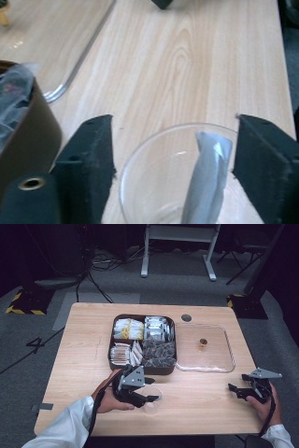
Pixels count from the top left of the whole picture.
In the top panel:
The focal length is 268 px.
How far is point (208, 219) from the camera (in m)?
0.114
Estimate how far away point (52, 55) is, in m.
0.316
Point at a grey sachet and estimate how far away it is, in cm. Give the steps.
Position in the image: (204, 192)
Endpoints: (188, 195), (222, 201)
Size in the image = √((222 - 188)² + (201 - 195)²) = 35 px
Physical size ≈ 1.5 cm
Depth = focal length × physical size / size in the image = 268 × 1.5 / 35 = 11.5 cm
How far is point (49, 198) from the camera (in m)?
0.067
